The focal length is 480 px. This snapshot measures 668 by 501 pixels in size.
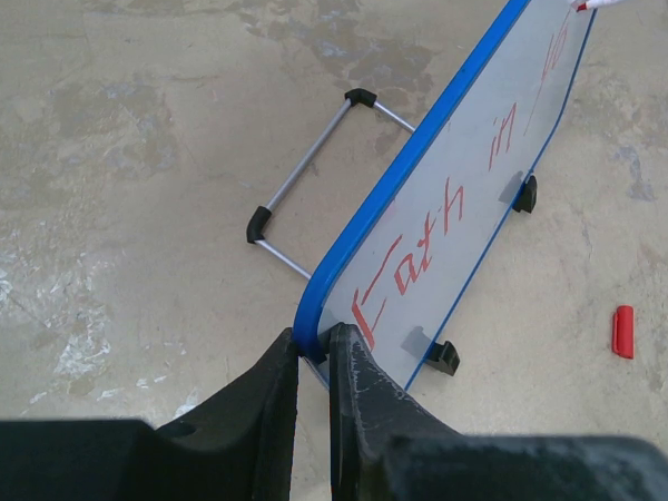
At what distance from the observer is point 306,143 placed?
1.180 feet

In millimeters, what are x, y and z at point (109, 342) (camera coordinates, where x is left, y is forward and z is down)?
(137, 295, 56)

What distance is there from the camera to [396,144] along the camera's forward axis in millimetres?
377

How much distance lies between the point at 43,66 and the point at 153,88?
71 millimetres

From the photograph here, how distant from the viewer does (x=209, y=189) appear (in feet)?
1.095

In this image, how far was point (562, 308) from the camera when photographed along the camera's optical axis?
370 millimetres

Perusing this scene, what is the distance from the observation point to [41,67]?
0.330m

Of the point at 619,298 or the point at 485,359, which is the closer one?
the point at 485,359

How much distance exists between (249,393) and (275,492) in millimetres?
25

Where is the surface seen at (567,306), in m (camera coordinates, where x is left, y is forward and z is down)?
(-0.185, 0.371, 0.044)

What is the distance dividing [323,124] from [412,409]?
0.311 metres

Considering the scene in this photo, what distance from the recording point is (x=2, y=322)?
28.5 centimetres

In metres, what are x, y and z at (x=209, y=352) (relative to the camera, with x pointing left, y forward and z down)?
(0.079, 0.305, 0.065)

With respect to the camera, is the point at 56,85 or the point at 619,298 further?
the point at 619,298

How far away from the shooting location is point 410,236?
0.535 feet

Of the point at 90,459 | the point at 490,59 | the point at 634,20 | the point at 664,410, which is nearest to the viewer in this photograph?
the point at 90,459

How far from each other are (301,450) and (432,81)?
37.4 cm

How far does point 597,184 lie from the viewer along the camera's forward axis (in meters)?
0.411

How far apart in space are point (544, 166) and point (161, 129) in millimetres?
308

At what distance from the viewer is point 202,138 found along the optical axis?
34.3 cm

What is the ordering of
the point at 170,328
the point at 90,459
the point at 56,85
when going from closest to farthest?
the point at 90,459 → the point at 170,328 → the point at 56,85

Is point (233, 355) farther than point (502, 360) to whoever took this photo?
No

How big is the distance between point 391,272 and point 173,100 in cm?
25.4
